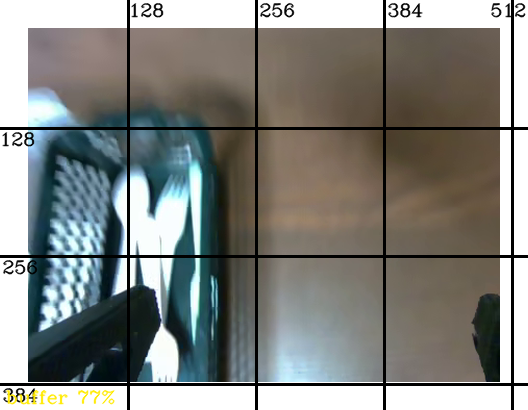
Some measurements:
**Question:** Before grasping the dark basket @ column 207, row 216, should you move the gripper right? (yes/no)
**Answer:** No

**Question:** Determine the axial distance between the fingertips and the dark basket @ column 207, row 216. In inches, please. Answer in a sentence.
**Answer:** The remaining forward travel before the fingers are even with the dark basket @ column 207, row 216 is 5.8 inches.

